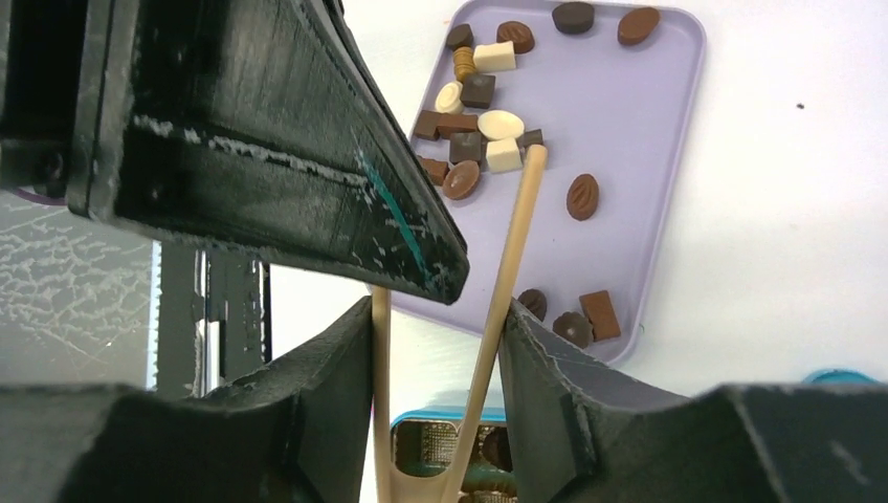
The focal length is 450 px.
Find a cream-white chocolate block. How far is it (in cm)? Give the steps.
Location: (494, 57)
Opposite edges: (473, 60), (514, 54)
Span in the image = sqrt((514 - 473)^2 + (60 - 54)^2) = 41 px
Actual span: about 3.5 cm
Depth = focal length * actual span / span in the image = 450 * 3.5 / 41 = 38.4 cm
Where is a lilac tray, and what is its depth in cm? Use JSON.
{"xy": [605, 93], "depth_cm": 37.9}
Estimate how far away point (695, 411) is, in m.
0.039
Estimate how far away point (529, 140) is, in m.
0.365
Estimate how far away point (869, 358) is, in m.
0.292
